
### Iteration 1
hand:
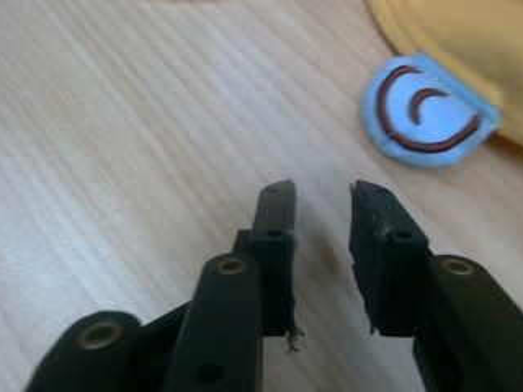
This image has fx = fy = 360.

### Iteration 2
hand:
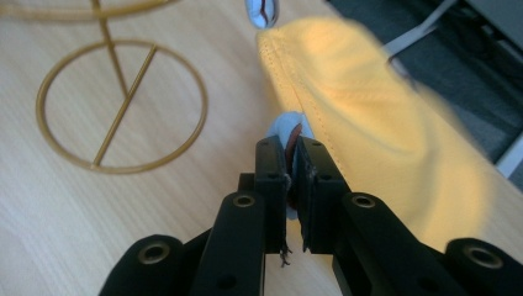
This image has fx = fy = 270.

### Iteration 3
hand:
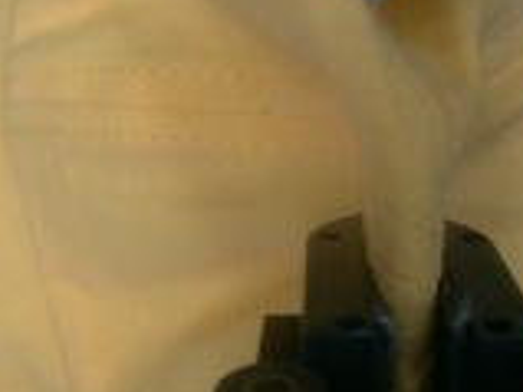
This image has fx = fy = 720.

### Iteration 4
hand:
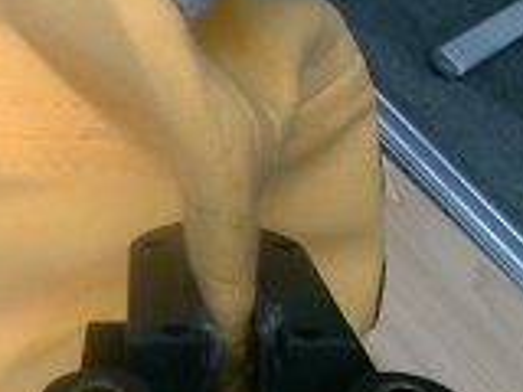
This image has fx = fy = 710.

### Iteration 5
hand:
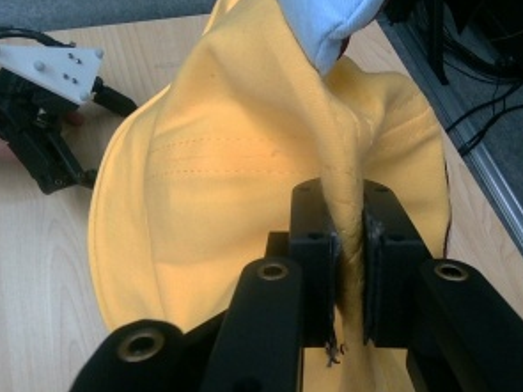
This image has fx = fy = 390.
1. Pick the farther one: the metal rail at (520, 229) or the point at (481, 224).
metal rail at (520, 229)
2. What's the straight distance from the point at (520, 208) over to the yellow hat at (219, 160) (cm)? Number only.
132.4
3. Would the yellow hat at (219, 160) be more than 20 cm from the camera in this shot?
no
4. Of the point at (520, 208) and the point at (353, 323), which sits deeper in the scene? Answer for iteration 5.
point at (520, 208)
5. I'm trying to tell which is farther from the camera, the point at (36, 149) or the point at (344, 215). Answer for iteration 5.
point at (36, 149)
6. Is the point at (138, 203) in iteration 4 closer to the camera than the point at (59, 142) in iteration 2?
yes
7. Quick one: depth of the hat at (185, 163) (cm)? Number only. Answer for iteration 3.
14.0
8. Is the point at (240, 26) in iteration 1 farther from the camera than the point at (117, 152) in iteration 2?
no
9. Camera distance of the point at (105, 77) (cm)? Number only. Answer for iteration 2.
28.5
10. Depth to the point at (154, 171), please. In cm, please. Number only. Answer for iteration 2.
25.8
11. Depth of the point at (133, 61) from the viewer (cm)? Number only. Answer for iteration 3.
14.5
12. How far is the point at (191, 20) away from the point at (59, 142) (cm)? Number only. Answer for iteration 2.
21.1
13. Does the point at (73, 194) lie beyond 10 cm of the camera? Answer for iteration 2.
yes
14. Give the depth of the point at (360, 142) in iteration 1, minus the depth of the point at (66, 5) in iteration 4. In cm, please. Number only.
3.6
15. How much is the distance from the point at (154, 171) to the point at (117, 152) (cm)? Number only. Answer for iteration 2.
4.0
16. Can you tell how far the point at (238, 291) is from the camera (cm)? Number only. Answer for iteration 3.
14.1
